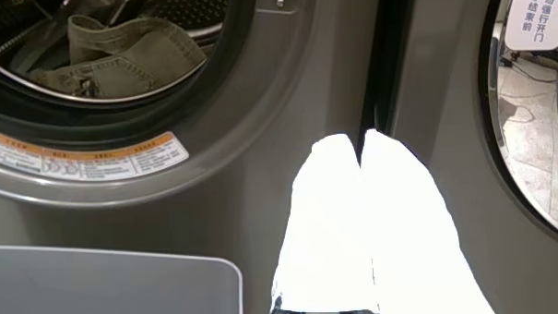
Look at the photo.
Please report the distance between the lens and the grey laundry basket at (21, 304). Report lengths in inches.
28.1
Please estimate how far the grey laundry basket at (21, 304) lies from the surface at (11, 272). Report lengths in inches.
2.0
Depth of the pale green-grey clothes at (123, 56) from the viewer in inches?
32.3
